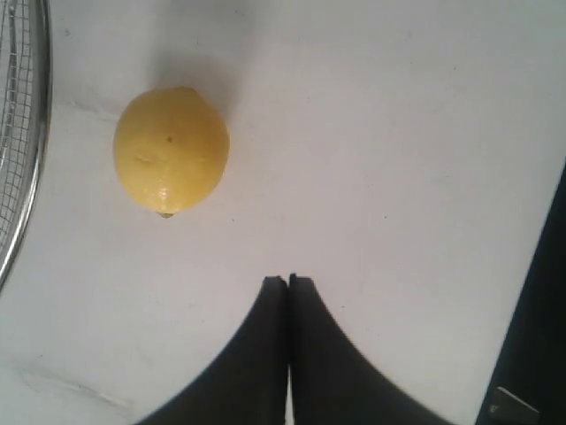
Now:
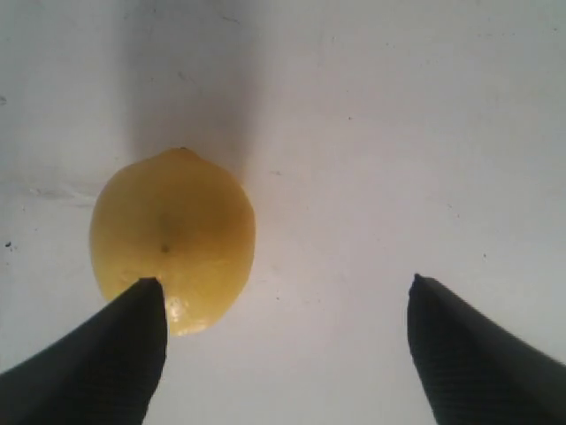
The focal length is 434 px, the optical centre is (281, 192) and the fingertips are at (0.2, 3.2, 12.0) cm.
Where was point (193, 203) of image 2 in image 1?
[192, 116]
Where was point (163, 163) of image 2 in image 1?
[176, 90]
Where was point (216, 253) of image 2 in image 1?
[201, 153]
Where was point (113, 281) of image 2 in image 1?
[129, 156]
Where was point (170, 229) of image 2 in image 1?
[174, 129]
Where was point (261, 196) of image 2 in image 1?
[237, 140]
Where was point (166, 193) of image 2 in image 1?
[176, 106]
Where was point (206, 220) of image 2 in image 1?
[199, 129]
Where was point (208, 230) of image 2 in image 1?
[199, 136]
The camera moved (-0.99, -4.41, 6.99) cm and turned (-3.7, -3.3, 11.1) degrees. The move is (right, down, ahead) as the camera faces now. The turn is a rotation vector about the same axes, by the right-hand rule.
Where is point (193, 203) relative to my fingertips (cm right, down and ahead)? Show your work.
Same point in image 1: (192, 116)
Lens distortion: small
Without the rotation = (192, 116) rotated by (3.7, 3.3, -11.1) degrees = (201, 104)
Disparity in y = 104 - 203 = -99 px
Pixels from centre = 104 - 192 = -88 px
Depth = (focal length * move down - pixels from centre * move ahead) / disparity = (434 * (-4.41) - (-88) * 6.99) / (-99) = (-1913.94 - (-615.12)) / (-99) = -1298.82 / (-99) = 13.1 cm
Right of the camera = (x - centre x) * depth / focal length = (193 - 281) * 13.1 / 434 = -2.7 cm
Down from the camera = (y - centre y) * depth / focal length = (203 - 192) * 13.1 / 434 = 0.3 cm
Offset = (right, down, depth) - fingertips = (-2.7, 0.3, 13.1) - (0.2, 3.2, 12.0) = (-2.9, -2.9, 1.1) cm
Would the fingertips close on that exact spot? no
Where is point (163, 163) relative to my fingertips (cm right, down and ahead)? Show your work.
Same point in image 1: (176, 90)
Lens distortion: small
Without the rotation = (176, 90) rotated by (3.7, 3.3, -11.1) degrees = (180, 82)
Disparity in y = 82 - 163 = -81 px
Pixels from centre = 82 - 192 = -110 px
Depth = (focal length * move down - pixels from centre * move ahead) / disparity = (434 * (-4.41) - (-110) * 6.99) / (-81) = (-1913.94 - (-768.9)) / (-81) = -1145.04 / (-81) = 14.1 cm
Right of the camera = (x - centre x) * depth / focal length = (163 - 281) * 14.1 / 434 = -3.8 cm
Down from the camera = (y - centre y) * depth / focal length = (163 - 192) * 14.1 / 434 = -0.9 cm
Offset = (right, down, depth) - fingertips = (-3.8, -0.9, 14.1) - (0.2, 3.2, 12.0) = (-4.0, -4.1, 2.1) cm
Would the fingertips close on that exact spot? no
